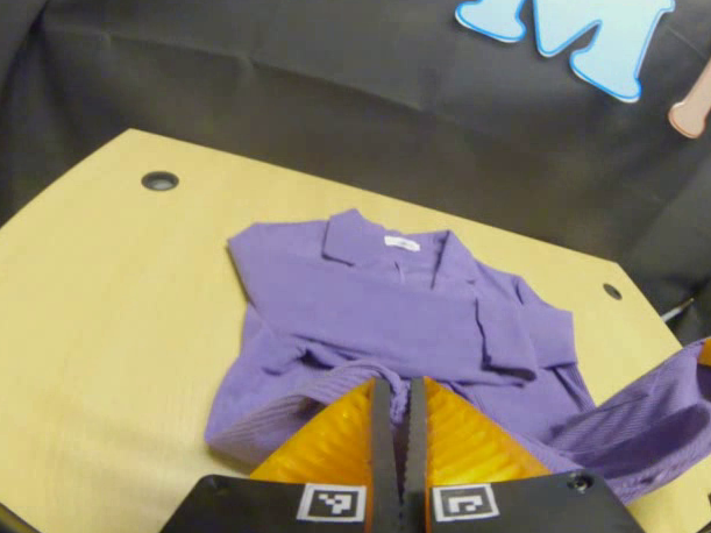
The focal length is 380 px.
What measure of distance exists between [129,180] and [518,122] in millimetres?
675

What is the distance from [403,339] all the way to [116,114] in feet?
2.449

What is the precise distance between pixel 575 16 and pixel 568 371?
0.667m

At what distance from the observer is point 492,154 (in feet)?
2.092

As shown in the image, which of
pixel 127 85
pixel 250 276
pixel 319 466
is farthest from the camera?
pixel 127 85

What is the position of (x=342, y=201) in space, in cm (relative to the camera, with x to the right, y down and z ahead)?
(-2.3, -12.5, 63.1)

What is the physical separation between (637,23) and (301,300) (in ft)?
2.644

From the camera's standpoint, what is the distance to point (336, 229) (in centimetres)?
51.4

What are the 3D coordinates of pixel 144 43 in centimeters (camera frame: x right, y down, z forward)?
(-42.9, -46.1, 50.9)

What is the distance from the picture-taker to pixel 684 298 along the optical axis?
2.793 feet

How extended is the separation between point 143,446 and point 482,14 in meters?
0.775

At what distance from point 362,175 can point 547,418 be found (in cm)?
55.6

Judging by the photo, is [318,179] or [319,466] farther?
[318,179]

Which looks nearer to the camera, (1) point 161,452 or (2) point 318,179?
(1) point 161,452

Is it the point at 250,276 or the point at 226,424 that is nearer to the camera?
the point at 226,424

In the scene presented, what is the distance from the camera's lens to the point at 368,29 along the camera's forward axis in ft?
1.624

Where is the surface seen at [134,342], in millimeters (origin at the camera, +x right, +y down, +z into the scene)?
(-210, 87, 302)

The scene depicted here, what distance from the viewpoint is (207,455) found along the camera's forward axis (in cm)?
24.6

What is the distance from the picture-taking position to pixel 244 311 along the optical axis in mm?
381

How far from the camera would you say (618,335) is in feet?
1.749

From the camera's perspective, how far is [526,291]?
20.54 inches

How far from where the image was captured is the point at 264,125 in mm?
617

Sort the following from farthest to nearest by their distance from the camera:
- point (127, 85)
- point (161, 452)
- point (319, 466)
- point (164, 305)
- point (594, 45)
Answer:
point (127, 85) > point (594, 45) > point (164, 305) > point (161, 452) > point (319, 466)
